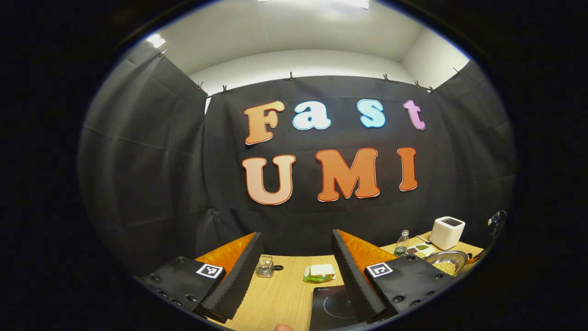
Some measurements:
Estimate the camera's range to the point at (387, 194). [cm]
73.8
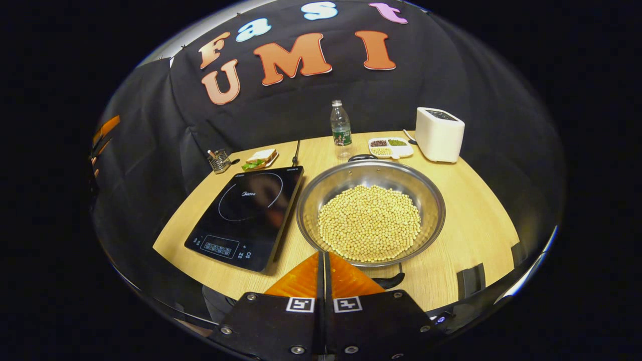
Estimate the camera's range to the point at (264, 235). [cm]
26.0
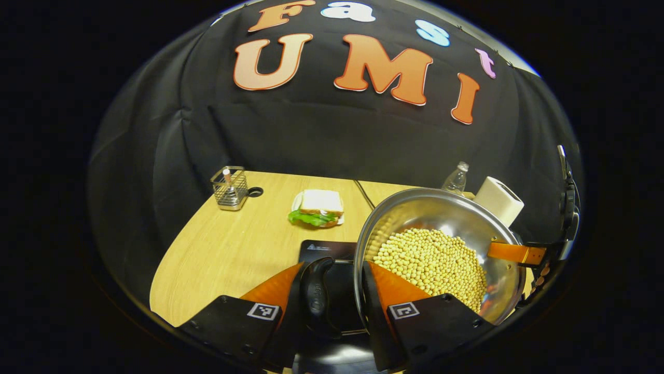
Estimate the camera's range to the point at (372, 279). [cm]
10.2
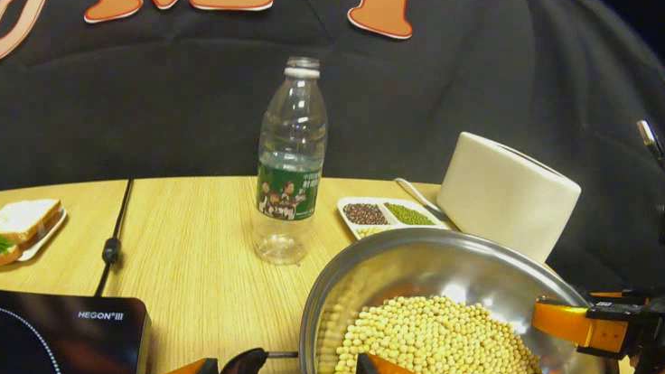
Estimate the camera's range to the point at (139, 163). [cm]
50.4
